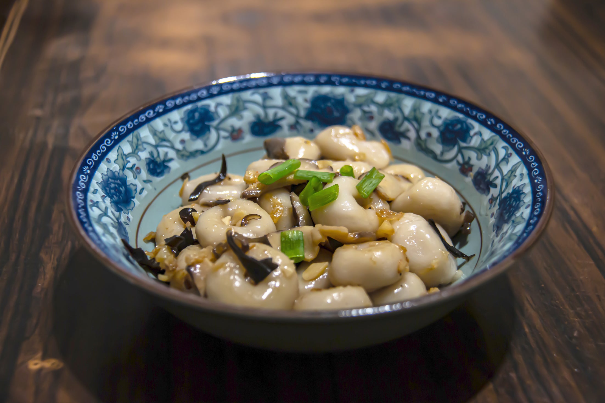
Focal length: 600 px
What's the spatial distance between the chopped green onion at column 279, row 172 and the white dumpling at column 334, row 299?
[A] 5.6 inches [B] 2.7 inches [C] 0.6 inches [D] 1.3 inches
B
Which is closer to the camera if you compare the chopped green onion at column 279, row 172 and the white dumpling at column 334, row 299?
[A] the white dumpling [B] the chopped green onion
A
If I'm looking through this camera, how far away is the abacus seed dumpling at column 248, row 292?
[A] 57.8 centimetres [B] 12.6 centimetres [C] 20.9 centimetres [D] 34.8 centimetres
C
